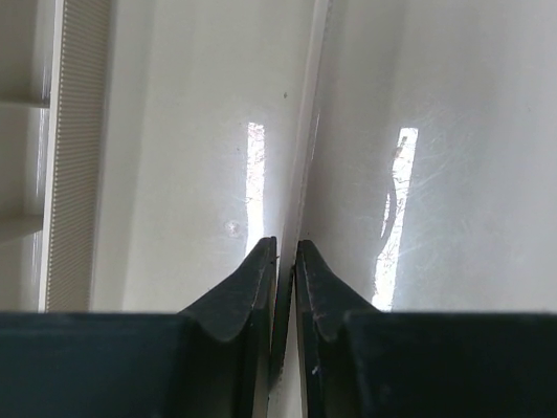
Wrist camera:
is the spot at pixel (x=397, y=366) more distant from the lens than the spot at pixel (x=549, y=83)
Return a boolean.
Answer: false
Guess how far the spot at pixel (x=407, y=139) is from the lens.
Answer: 14.9 centimetres
What is the distance between the camera and the spot at pixel (x=175, y=33)?
Answer: 18.6 centimetres
What's the spatial distance between the spot at pixel (x=554, y=68) and the spot at pixel (x=156, y=300)?
Answer: 19.7 centimetres
Compare the depth of the spot at pixel (x=554, y=68) and the spot at pixel (x=20, y=324). Which is farther?
Answer: the spot at pixel (x=554, y=68)
